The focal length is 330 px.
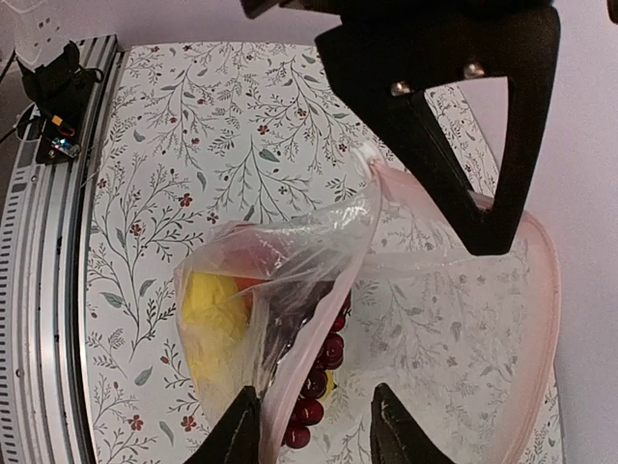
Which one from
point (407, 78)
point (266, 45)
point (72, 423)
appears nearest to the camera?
point (407, 78)

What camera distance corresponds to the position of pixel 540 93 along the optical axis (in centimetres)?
6.2

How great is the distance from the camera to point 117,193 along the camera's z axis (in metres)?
0.394

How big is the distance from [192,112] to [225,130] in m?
0.066

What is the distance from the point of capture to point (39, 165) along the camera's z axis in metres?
0.376

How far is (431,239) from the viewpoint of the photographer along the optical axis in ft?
1.560

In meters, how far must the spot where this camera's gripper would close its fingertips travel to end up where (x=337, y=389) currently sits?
0.305

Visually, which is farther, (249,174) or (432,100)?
(432,100)

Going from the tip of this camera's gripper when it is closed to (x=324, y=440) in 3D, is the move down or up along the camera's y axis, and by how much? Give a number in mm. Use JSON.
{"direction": "down", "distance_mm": 197}

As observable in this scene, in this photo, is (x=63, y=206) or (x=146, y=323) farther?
(x=63, y=206)

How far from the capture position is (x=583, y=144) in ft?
1.284

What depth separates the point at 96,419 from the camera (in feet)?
0.924

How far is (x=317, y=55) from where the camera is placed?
1.932 feet

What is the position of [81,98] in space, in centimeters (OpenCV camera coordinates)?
(-37.2, -21.3, 41.6)

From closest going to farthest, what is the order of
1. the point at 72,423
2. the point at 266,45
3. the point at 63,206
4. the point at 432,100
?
1. the point at 72,423
2. the point at 63,206
3. the point at 266,45
4. the point at 432,100

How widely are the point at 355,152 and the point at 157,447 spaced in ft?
1.613

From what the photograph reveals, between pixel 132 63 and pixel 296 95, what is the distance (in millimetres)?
312

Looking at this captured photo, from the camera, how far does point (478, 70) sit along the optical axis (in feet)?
0.220

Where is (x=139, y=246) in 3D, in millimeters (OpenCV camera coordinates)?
(-215, 21, 376)

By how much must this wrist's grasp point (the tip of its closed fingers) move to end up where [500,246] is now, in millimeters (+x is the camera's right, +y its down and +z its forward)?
(64, -46, 7)

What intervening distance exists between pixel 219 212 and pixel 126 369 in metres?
0.231

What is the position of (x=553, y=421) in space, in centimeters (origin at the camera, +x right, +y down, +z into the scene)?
(42.6, 33.7, 39.7)

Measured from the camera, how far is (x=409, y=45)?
7.2cm

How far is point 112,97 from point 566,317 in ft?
2.842

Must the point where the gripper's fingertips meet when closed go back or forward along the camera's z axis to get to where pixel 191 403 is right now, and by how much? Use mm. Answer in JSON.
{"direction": "forward", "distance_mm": 226}

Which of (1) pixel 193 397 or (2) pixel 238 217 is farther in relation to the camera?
(2) pixel 238 217

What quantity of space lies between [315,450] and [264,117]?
0.475m
